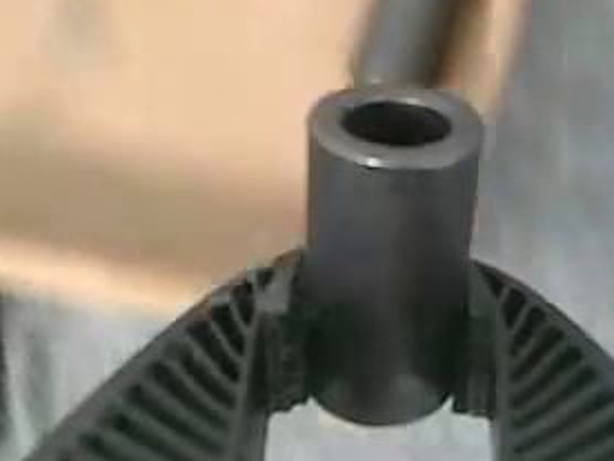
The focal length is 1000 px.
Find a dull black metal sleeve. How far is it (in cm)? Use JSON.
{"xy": [392, 170], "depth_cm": 10.2}
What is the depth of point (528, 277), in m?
0.201
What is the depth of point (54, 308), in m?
0.206
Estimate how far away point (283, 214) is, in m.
0.206
